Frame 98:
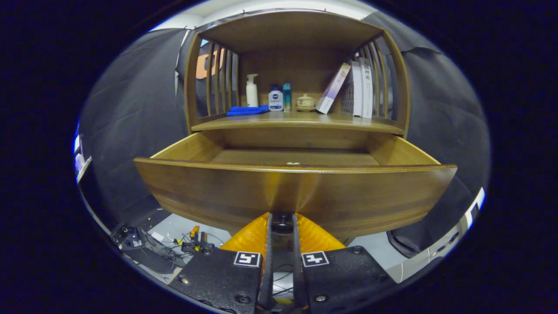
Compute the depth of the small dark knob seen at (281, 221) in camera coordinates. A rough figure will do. 121 millimeters.
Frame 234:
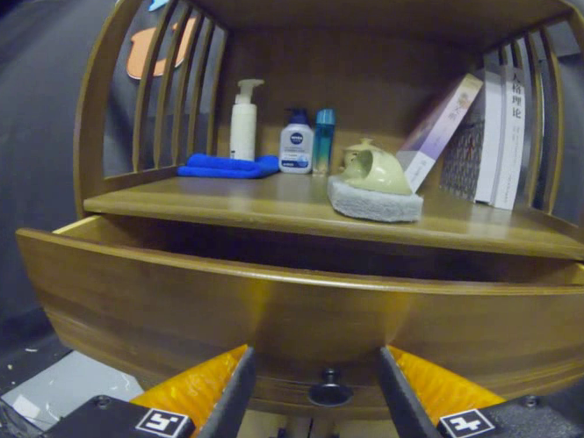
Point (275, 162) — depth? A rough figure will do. 508 millimeters.
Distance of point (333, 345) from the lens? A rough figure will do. 132 millimeters.
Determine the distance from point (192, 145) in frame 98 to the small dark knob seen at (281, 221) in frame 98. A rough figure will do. 285 millimeters.
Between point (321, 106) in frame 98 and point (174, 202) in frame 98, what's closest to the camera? Point (174, 202) in frame 98.
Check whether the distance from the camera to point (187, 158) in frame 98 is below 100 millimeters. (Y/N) N.
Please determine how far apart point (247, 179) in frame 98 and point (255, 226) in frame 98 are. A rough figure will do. 49 millimeters.
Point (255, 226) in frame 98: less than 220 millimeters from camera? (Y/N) Y.
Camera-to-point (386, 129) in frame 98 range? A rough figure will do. 246 millimeters.
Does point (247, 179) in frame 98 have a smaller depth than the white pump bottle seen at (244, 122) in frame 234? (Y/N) Y.
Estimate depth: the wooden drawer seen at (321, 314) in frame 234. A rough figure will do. 127 millimeters.
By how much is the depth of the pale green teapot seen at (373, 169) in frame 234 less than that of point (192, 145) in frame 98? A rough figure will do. 70 millimeters.
